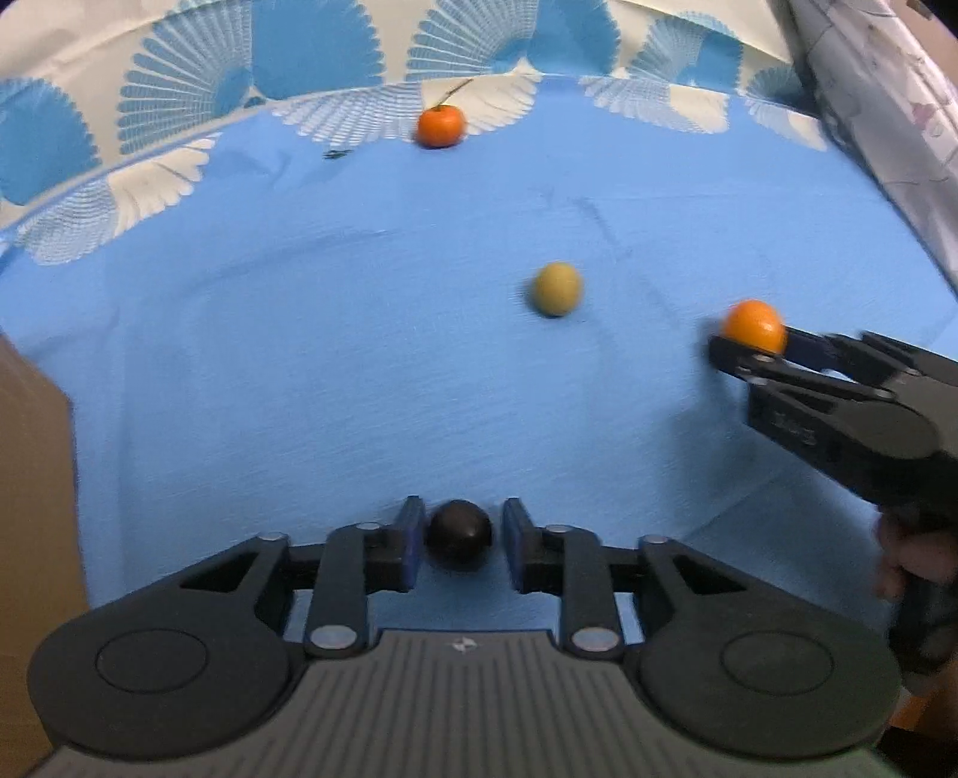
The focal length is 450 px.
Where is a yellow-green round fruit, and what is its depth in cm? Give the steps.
Location: (557, 289)
Edges: (536, 275), (577, 306)
Span in pixels = sqrt((577 - 536)**2 + (306 - 275)**2) = 51 px
True span ~ 2.7 cm
Depth = focal length * true span / span in pixels = 450 * 2.7 / 51 = 23.8 cm
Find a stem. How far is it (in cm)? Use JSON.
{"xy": [455, 90], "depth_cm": 34.8}
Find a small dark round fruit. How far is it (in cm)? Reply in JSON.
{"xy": [458, 534], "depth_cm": 15.0}
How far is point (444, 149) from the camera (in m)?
0.304
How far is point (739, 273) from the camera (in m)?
0.258
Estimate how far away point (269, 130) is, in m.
0.298
